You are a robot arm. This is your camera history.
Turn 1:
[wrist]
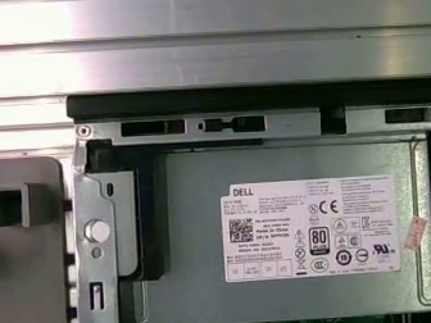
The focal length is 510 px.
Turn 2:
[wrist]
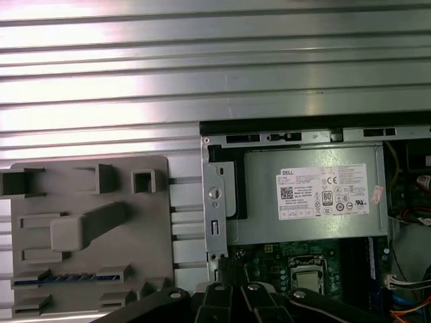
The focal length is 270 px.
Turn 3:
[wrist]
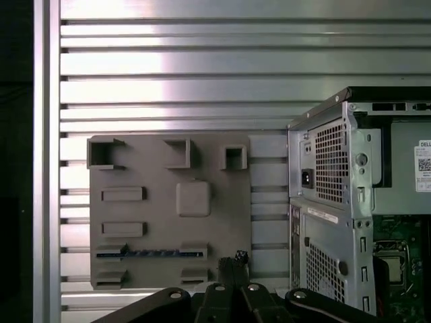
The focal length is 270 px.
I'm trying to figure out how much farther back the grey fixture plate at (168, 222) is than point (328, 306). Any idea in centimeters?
25.8 cm

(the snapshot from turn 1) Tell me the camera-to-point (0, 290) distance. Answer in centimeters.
36.7 cm

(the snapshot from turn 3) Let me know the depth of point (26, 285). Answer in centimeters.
113.2 cm

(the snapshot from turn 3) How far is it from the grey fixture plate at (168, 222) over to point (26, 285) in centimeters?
116.2 cm

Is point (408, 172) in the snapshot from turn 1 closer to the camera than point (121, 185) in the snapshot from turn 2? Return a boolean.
True

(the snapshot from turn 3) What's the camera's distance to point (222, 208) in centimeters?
36.2 cm

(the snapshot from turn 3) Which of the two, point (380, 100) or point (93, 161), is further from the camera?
Point (93, 161)

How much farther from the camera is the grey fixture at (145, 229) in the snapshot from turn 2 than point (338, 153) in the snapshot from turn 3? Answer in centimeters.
12.8 cm

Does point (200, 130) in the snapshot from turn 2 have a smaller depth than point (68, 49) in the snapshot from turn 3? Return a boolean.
True

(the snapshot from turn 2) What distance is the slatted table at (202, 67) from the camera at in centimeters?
38.1 cm

